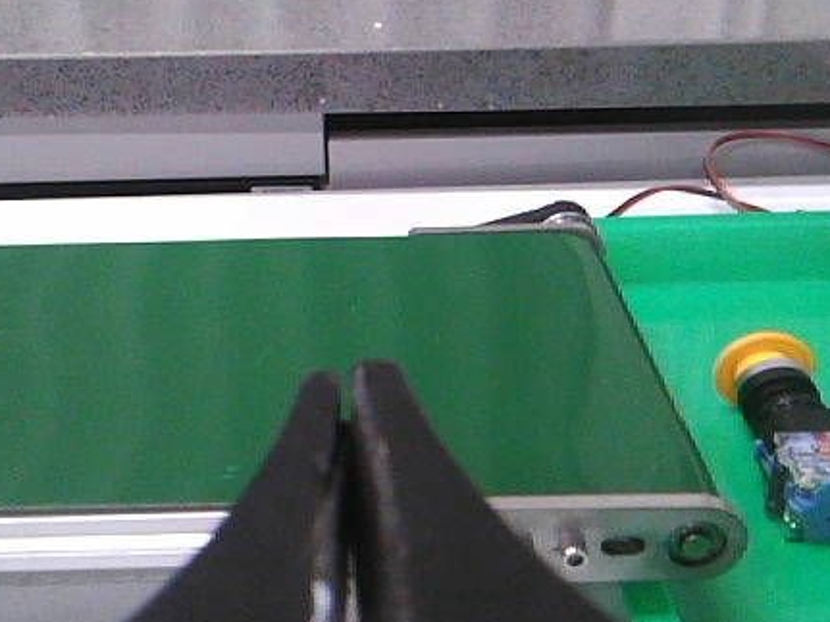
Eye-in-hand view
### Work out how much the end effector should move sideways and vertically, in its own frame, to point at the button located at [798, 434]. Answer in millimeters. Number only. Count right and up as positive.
(155, -128)

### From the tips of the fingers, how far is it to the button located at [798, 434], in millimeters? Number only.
272

